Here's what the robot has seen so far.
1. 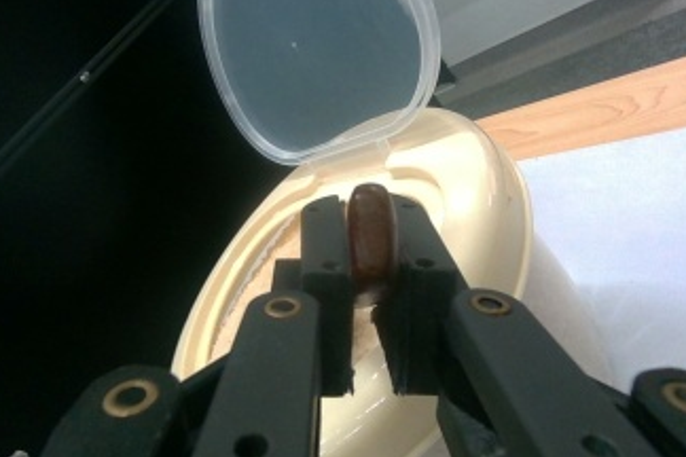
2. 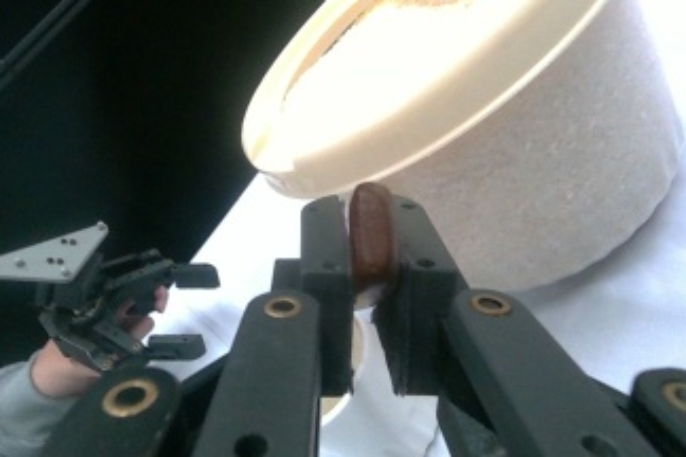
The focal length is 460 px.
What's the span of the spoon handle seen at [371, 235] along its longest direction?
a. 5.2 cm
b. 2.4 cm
b.
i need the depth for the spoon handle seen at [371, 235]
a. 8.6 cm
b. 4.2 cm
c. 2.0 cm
a.
